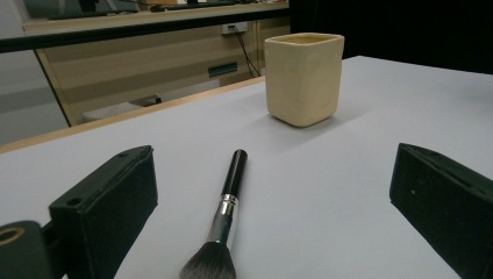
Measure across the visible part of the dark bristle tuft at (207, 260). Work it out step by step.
Physical size ≈ 2.7 cm
Endpoints: (188, 260), (231, 260)
Size in pixels = 231 - 188 = 43 px
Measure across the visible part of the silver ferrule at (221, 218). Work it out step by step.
Physical size ≈ 1.7 cm
Endpoints: (213, 216), (235, 223)
Size in pixels = √((235 - 213)² + (223 - 216)²) = 23 px
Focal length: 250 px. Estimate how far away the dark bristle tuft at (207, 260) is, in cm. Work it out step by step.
Distance = focal length · physical size / size in pixels = 250 · 2.7 / 43 = 15.7 cm
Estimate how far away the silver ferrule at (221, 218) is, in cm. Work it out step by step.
Distance = focal length · physical size / size in pixels = 250 · 1.7 / 23 = 18.5 cm
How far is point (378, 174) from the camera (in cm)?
24.8
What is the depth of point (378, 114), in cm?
36.6
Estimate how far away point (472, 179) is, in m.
0.07
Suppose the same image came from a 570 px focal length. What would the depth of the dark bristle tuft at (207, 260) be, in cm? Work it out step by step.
Distance = focal length · physical size / size in pixels = 570 · 2.7 / 43 = 35.8 cm
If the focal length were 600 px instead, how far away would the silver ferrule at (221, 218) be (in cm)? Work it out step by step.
Distance = focal length · physical size / size in pixels = 600 · 1.7 / 23 = 44.3 cm
